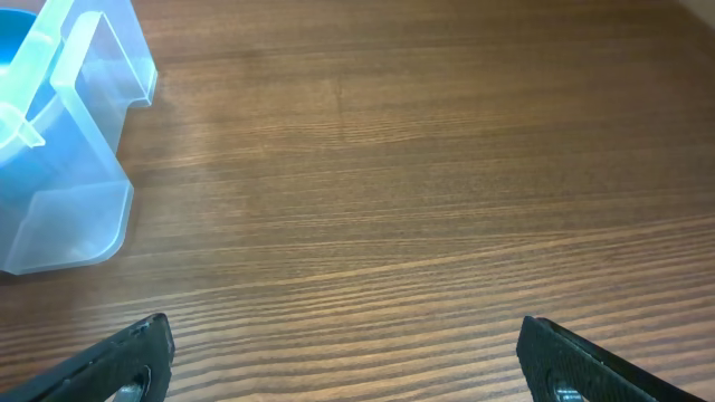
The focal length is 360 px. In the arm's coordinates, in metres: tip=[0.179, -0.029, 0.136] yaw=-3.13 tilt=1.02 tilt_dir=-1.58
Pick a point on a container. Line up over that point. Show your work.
Container: pixel (78, 70)
Where the gripper would land: (346, 394)
Gap right in the image ≈ -0.178 m
Gap up in the image ≈ 0.174 m
Image right, in the arm's axes = (cos(yaw), sin(yaw)) = (cos(-3.13), sin(-3.13)) = (-1.000, -0.012)
Image up, in the arm's axes = (-sin(yaw), cos(yaw)) = (0.012, -1.000)
Move = gap right * image right + gap up * image up = -0.178 * (-1.000, -0.012) + 0.174 * (0.012, -1.000) = (0.180, -0.172) m
Target = tip + move = (0.179, -0.029) + (0.180, -0.172) = (0.359, -0.201) m
Length of the move = sqrt(0.180^2 + (-0.172)^2) = 0.249 m
Already lined up (within 0.02 m)? 0.249 >= 0.02, so no
